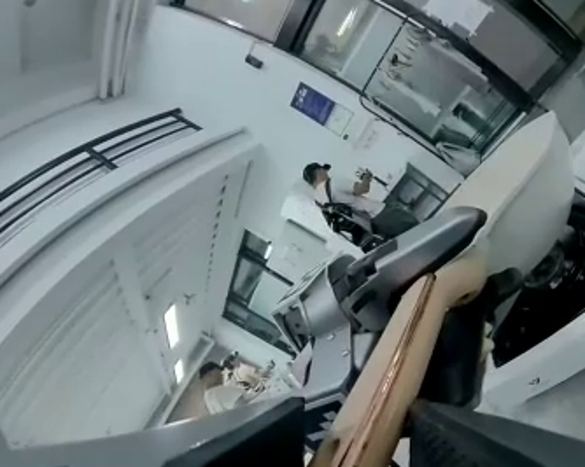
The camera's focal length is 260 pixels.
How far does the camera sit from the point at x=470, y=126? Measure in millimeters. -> 2107 mm or so.
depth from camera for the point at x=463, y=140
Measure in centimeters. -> Close to 219.5 cm.
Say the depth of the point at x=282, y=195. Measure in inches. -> It's 128.5 in away.
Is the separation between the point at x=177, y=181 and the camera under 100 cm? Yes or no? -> No.
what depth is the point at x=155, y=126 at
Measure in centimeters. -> Roughly 292.4 cm from the viewpoint.
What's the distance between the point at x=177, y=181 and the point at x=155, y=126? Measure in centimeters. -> 119.4 cm
